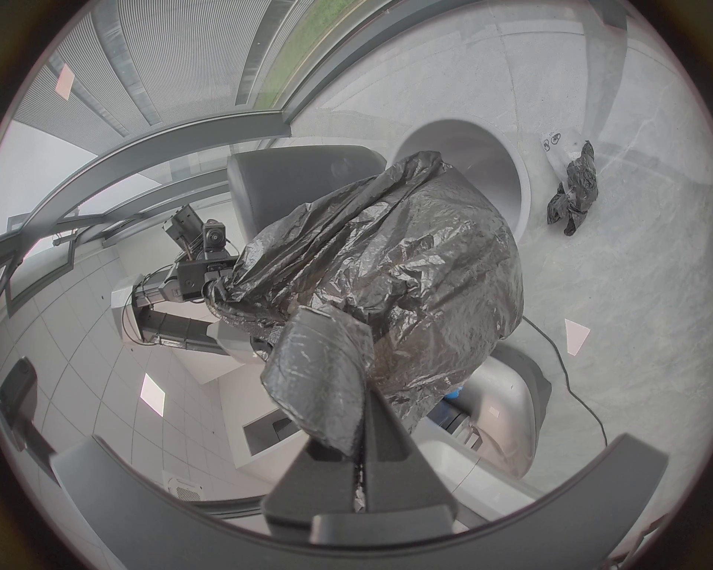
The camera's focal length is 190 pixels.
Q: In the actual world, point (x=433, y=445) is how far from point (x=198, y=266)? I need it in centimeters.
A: 36.8 centimeters
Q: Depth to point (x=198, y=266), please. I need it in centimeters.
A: 18.3 centimeters
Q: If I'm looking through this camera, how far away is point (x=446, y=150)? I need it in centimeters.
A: 26.6 centimeters
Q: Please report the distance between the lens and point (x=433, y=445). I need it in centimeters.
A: 19.9 centimeters
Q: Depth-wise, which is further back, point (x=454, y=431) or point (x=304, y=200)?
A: point (x=304, y=200)
